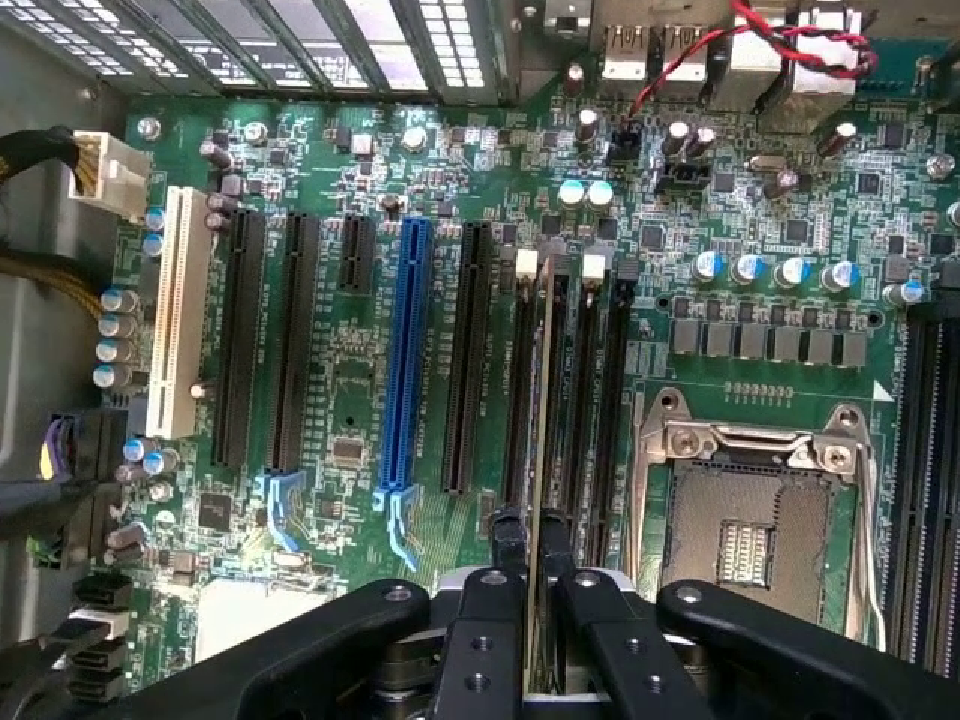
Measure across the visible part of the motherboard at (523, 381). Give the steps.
Actual span ≈ 27.5 cm
Opposite edges: (105, 394), (904, 371)
Span in pixels = √((904 − 105)² + (394 − 371)²) = 799 px
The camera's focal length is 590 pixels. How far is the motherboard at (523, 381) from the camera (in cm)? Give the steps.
Depth = focal length × actual span / span in pixels = 590 × 27.5 / 799 = 20.3 cm
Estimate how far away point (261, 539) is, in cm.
21.0
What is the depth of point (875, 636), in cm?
18.5
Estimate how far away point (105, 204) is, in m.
0.198
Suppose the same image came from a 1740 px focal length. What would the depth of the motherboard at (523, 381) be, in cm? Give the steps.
Depth = focal length × actual span / span in pixels = 1740 × 27.5 / 799 = 59.9 cm
